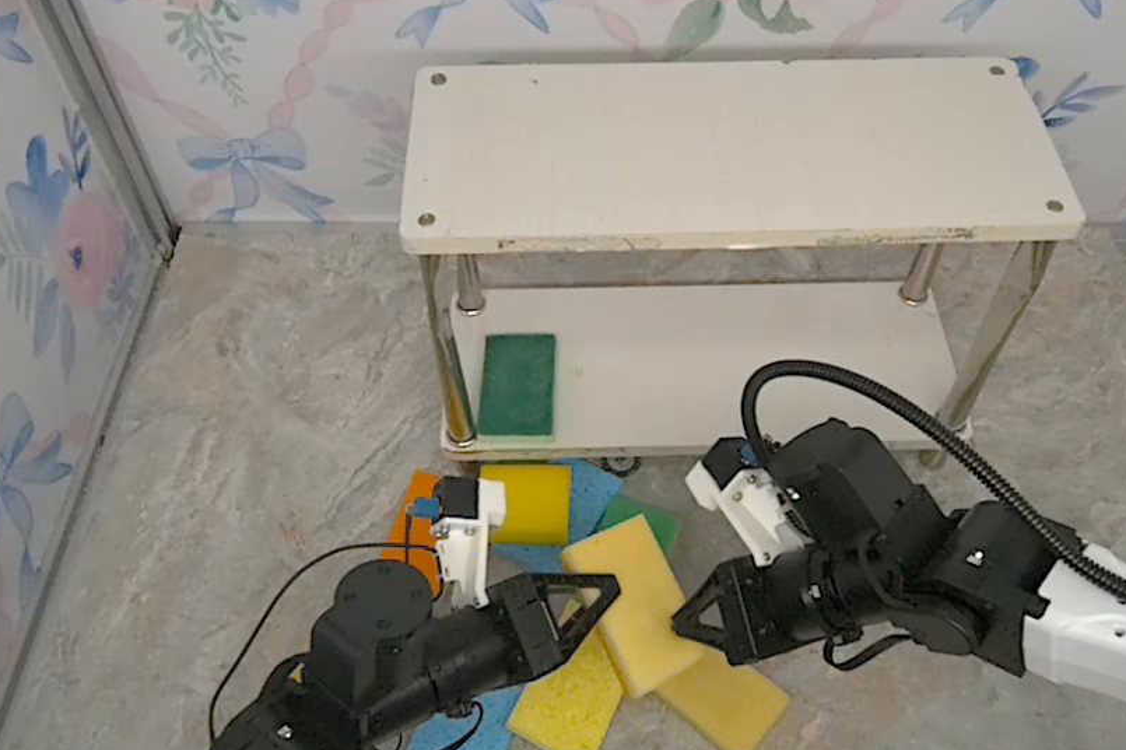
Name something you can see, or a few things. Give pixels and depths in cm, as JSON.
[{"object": "dark green scouring sponge", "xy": [518, 375], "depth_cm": 99.7}]
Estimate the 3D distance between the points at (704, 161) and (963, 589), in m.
0.380
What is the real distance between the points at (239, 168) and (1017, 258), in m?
0.850
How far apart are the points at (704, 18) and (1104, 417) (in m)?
0.578
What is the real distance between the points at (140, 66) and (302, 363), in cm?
35.3
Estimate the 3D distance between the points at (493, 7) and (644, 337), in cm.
36.4
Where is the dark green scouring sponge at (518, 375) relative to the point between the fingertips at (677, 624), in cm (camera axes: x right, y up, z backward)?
-13.5, 17.3, -23.4
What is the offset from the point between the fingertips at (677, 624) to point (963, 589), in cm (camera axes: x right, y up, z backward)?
13.5, 7.6, 21.1
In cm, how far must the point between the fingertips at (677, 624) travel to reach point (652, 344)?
34.0
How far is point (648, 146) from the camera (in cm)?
80.6
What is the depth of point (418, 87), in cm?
85.0
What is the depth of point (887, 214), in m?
0.762
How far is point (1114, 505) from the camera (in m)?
1.006
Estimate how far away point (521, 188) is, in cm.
77.6
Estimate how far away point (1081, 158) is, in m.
1.189
